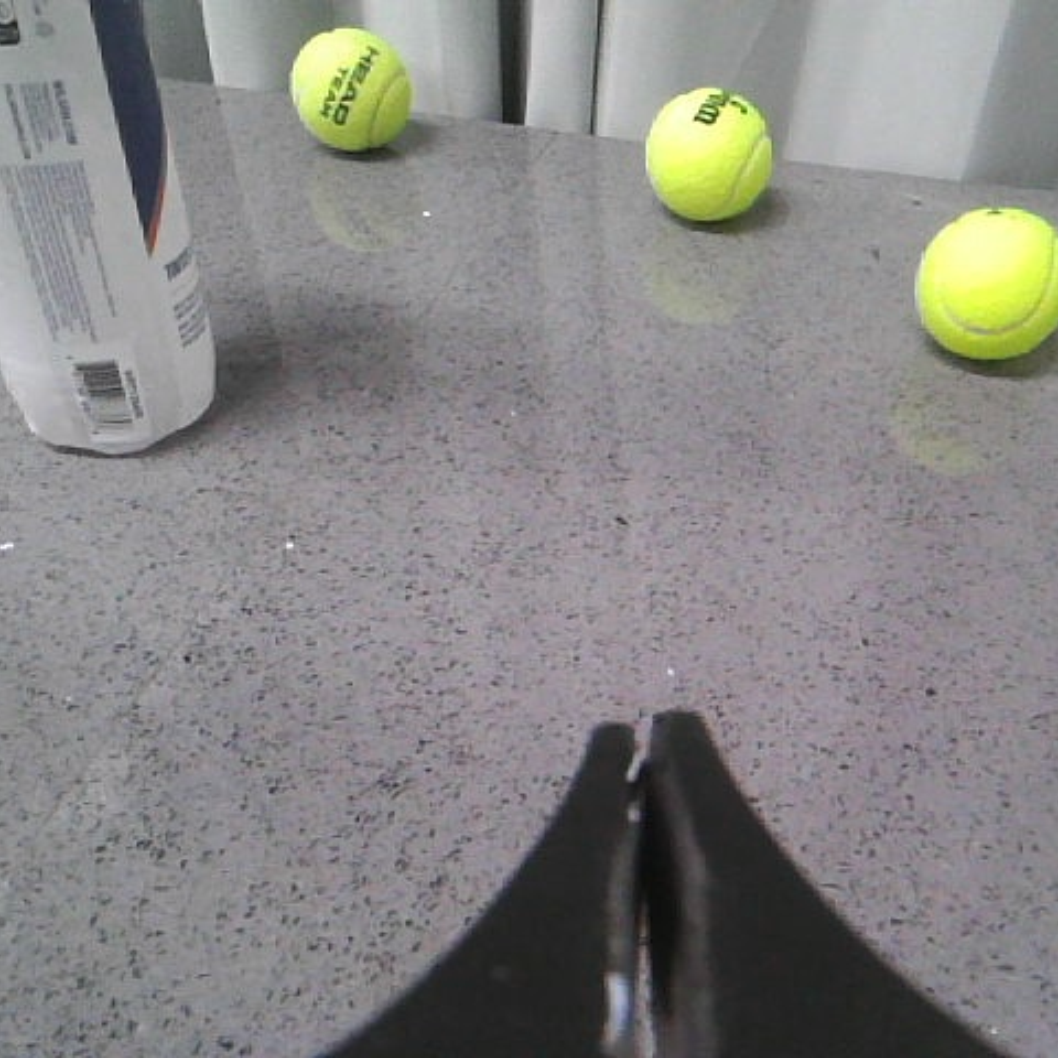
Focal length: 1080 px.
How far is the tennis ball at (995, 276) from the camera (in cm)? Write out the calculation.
Real span ≈ 6.5 cm
Edge pixels: (995, 208), (995, 358)
Span in the image = 358 − 208 = 150 px
Distance = focal length × real span / span in the image = 1080 × 6.5 / 150 = 46.8 cm
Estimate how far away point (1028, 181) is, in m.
0.68
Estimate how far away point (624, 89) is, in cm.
67.3
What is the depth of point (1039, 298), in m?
0.47
